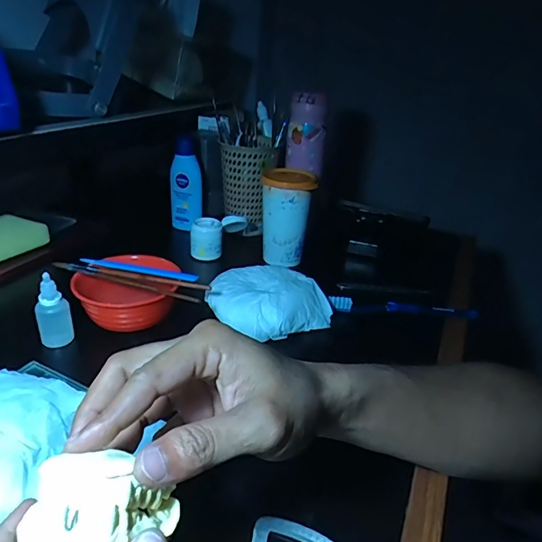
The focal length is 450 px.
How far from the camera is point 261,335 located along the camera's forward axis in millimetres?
464

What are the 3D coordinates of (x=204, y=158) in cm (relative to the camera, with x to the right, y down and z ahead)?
(-10.9, -18.4, 73.8)

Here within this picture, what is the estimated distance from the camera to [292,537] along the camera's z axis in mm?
289

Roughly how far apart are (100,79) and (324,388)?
19.50 inches

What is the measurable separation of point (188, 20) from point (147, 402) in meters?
0.69

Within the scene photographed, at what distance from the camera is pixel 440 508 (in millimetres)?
312

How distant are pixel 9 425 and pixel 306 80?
100.5 cm

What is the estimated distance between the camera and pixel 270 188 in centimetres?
58.8

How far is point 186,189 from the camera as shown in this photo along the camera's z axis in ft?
2.29

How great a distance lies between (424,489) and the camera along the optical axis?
1.064 feet

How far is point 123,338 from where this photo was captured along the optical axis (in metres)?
0.48

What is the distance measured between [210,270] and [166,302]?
0.662 feet

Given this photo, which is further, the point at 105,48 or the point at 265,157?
the point at 265,157

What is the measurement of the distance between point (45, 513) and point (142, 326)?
0.884ft

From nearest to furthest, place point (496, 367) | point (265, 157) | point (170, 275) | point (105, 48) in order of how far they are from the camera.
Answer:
point (496, 367)
point (170, 275)
point (105, 48)
point (265, 157)

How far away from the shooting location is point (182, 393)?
0.27 meters

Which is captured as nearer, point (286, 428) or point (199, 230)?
point (286, 428)

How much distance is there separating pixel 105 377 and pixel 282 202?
1.251 feet

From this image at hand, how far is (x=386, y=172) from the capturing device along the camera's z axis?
1.16 metres

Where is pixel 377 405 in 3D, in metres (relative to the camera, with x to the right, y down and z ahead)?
(0.067, 0.085, 0.282)

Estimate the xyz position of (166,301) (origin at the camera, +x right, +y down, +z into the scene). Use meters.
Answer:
(-0.104, 0.030, 0.447)

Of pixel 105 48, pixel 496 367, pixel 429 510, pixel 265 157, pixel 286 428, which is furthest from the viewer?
pixel 265 157

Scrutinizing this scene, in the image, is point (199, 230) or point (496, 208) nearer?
point (199, 230)
